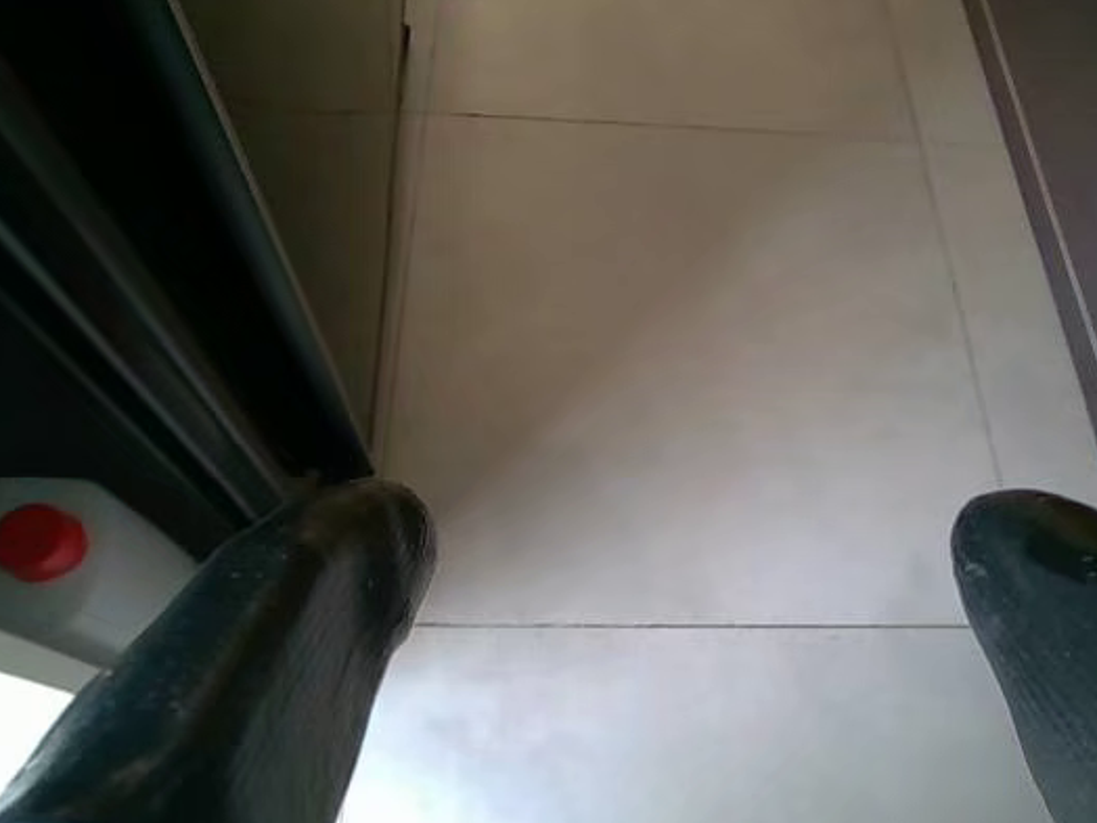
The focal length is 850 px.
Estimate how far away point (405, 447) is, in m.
0.800
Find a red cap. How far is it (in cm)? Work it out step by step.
Pixel: (42, 547)
Edges: (19, 579), (56, 504)
Size in pixels = √((56 - 19)² + (579 - 504)²) = 84 px
Physical size ≈ 4.5 cm
Depth = focal length · physical size / size in pixels = 850 · 4.5 / 84 = 45.5 cm
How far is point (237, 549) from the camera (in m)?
0.076
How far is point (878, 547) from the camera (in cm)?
79.3
